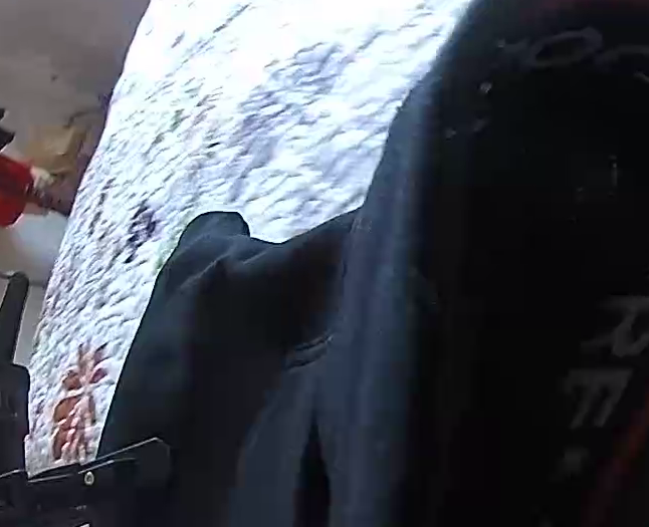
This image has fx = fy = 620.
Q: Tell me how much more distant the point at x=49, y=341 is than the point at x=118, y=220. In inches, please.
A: Roughly 4.8 in
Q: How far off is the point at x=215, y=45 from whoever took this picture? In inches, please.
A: Roughly 32.3 in
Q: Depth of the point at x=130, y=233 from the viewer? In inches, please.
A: Roughly 29.0 in
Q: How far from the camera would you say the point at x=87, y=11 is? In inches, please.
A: Roughly 99.6 in
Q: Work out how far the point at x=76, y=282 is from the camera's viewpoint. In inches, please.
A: Roughly 35.0 in
